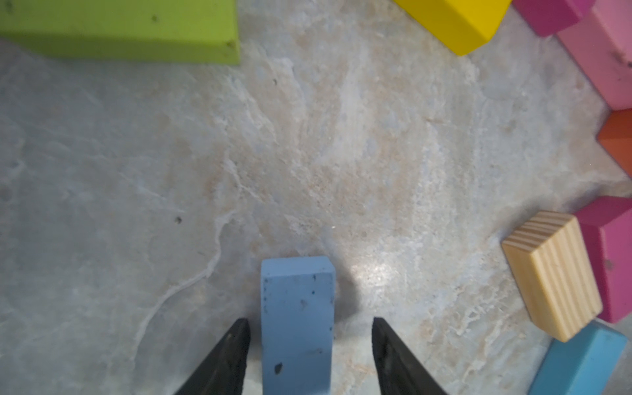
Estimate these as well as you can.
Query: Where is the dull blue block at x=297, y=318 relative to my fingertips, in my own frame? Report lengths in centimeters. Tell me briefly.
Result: Travel 0.6 cm left, 1.3 cm up and 0.6 cm back.
